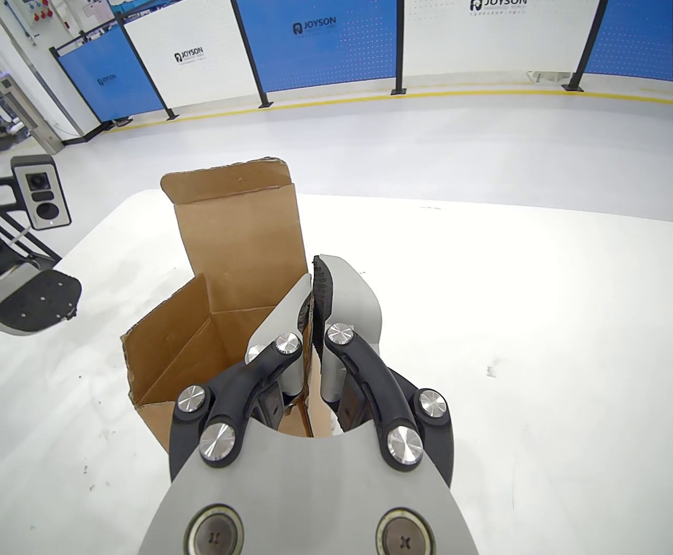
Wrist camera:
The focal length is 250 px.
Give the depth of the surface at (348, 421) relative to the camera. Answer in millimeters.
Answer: around 78 millimeters
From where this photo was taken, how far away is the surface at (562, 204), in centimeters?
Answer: around 114.3 centimeters
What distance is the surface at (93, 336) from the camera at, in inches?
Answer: around 13.0 inches
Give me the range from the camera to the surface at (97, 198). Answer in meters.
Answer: around 2.065 meters
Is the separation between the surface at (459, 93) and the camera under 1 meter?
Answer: no
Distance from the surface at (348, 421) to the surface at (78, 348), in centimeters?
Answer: around 40.8 centimeters
